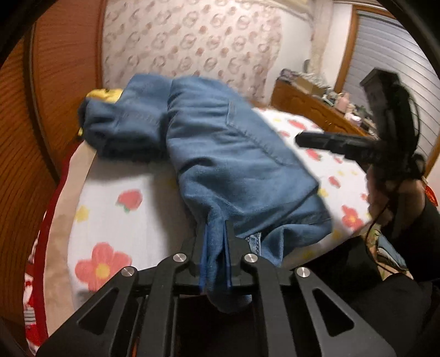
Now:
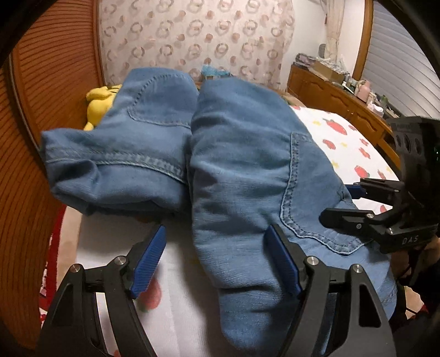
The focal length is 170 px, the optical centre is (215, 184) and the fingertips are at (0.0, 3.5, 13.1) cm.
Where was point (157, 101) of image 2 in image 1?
[151, 96]
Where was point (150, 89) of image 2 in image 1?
[147, 89]
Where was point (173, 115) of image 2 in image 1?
[161, 105]
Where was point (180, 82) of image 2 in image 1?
[167, 85]
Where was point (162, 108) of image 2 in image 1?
[154, 100]
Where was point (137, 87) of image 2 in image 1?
[138, 87]
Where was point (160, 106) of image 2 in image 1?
[153, 99]
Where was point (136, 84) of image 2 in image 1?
[138, 85]
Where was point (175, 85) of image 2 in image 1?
[164, 87]
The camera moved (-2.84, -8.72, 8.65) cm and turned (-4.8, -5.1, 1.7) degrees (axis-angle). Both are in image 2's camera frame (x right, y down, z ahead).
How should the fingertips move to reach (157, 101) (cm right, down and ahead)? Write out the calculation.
Match in image 1: (151, 96)
Lens distortion: too large to triangulate
Estimated depth ≈ 20.9 cm
Right of the camera ≈ -8.2 cm
Down from the camera ≈ -11.7 cm
From the fingertips = (right, down, depth) − fingertips = (-8.2, -11.7, 20.9) − (0.0, 3.5, 13.1) = (-8.2, -15.2, 7.8) cm
Between the fingers? no
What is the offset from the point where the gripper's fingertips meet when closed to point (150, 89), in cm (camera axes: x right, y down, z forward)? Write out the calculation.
Match in image 1: (147, 89)
Lens distortion: too large to triangulate
Estimated depth ≈ 21.7 cm
Right of the camera ≈ -10.0 cm
Down from the camera ≈ -14.5 cm
From the fingertips = (right, down, depth) − fingertips = (-10.0, -14.5, 21.7) − (0.0, 3.5, 13.1) = (-10.0, -18.0, 8.6) cm
Between the fingers? no
